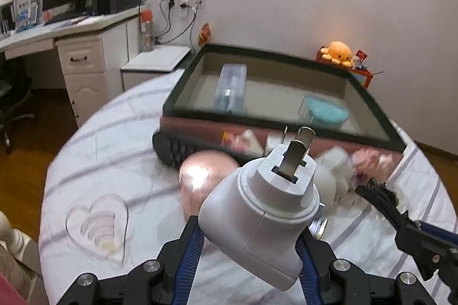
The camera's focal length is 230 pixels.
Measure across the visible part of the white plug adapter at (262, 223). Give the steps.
Real span ≈ 5.5 cm
Edge pixels: (234, 261), (311, 159)
Span in pixels = √((311 − 234)² + (261 − 159)²) = 128 px
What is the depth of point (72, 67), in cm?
84.6
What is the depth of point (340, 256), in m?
0.18
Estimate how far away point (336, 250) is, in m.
0.18
